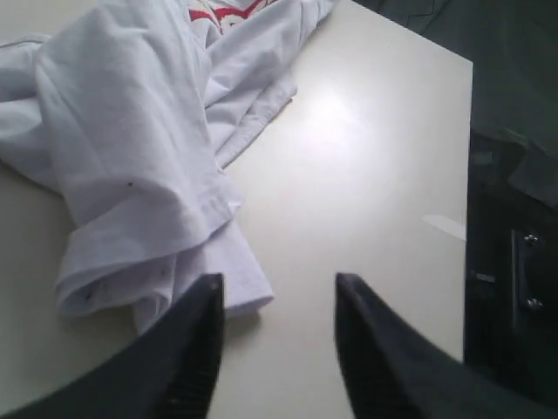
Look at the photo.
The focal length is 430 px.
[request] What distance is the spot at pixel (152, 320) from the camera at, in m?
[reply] 0.238 m.
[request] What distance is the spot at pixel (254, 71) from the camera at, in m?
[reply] 0.417 m.
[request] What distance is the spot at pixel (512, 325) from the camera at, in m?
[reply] 0.354 m.
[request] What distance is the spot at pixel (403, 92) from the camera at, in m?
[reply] 0.540 m.
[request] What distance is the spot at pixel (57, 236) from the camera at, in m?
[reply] 0.270 m.
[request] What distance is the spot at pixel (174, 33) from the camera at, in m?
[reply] 0.278 m.
